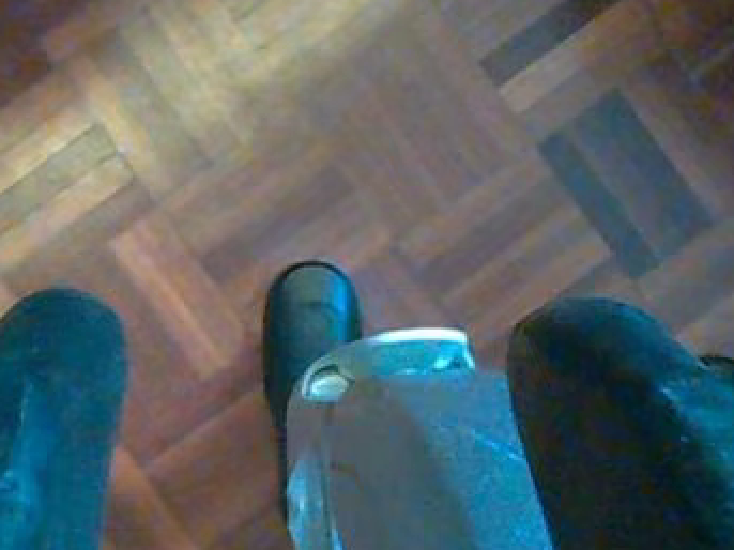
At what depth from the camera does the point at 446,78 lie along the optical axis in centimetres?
66.2

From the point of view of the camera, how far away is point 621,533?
7.9 centimetres

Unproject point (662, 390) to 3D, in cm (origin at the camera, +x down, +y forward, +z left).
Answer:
(1.0, 7.9, -2.5)

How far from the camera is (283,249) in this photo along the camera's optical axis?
0.648 meters

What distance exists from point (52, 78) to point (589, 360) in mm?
615

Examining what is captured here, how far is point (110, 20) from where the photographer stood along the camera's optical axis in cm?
63.1

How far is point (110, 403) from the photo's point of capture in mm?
86

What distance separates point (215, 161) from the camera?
0.641m

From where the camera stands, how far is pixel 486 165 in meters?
0.667

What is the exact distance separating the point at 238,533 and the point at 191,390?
11.3 cm

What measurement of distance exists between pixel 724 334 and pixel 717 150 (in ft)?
0.453

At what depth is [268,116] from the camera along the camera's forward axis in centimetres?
64.5

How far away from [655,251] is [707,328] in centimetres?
7.0

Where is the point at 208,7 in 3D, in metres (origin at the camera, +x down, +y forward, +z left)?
(-0.199, 0.640, 0.119)

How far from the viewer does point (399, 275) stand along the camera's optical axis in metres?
0.659

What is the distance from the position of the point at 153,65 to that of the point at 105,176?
9.0 cm

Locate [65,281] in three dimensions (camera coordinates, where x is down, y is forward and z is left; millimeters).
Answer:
(5, 629, 226)
